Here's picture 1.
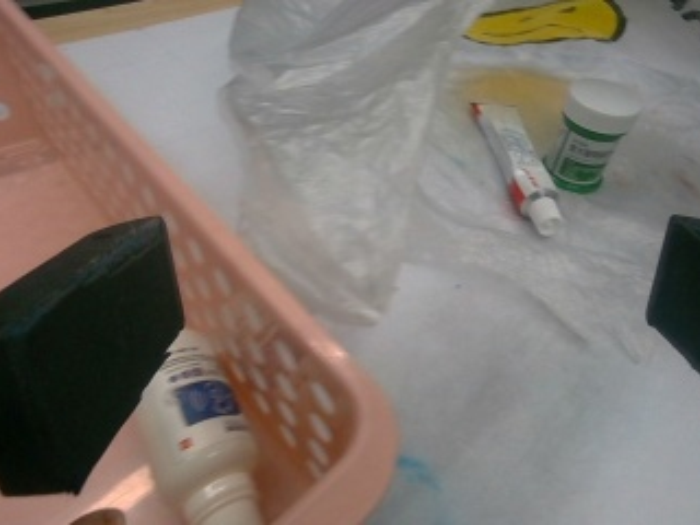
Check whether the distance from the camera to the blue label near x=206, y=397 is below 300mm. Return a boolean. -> True
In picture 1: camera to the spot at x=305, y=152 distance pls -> Roughly 144mm.
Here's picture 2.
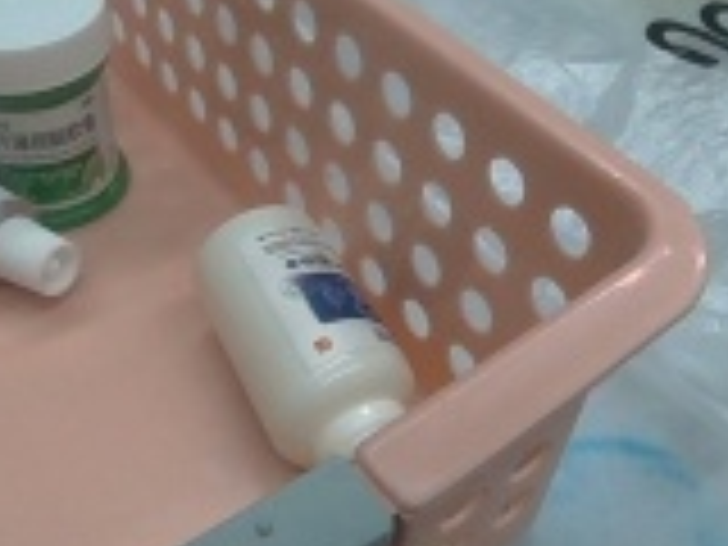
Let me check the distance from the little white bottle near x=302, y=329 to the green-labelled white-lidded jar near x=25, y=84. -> Just about 86mm.
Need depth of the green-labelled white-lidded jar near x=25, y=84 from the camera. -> 217mm from the camera.
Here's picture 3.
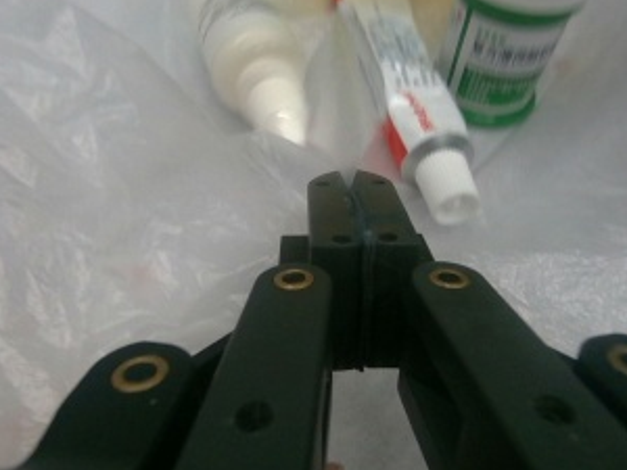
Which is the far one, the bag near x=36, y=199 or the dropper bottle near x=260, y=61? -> The dropper bottle is the farther one.
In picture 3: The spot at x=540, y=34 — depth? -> 139mm, roughly.
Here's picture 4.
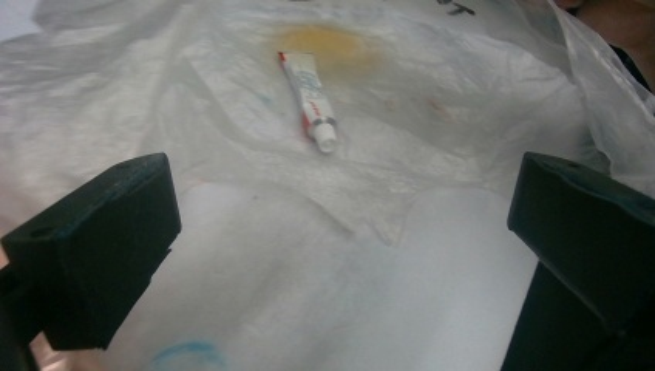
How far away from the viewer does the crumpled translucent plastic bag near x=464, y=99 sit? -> Around 305mm.
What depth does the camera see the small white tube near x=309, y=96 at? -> Estimated at 258mm.
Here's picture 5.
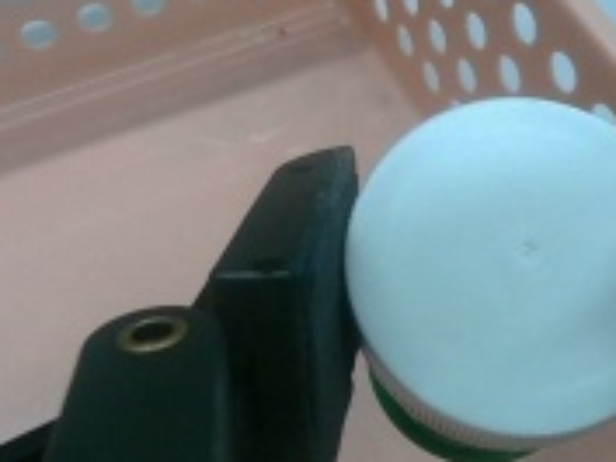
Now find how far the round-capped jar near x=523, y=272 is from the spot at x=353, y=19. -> I get 186mm.
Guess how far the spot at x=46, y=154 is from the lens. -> Roughly 231mm from the viewpoint.
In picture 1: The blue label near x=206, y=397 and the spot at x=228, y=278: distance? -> Approximately 45mm.
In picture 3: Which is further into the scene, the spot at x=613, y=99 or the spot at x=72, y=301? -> Farther: the spot at x=613, y=99
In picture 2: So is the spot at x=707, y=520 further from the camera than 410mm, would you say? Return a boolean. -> False
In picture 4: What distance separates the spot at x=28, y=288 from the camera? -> 51mm from the camera.
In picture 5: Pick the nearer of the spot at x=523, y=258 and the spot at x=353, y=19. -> Pretty sure it's the spot at x=523, y=258.
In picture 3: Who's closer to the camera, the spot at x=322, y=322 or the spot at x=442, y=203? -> Should be the spot at x=322, y=322.
